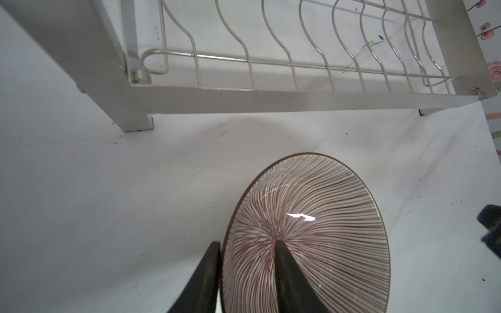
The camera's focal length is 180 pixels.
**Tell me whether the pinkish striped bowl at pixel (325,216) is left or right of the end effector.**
Right

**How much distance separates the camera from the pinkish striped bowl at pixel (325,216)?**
134 millimeters

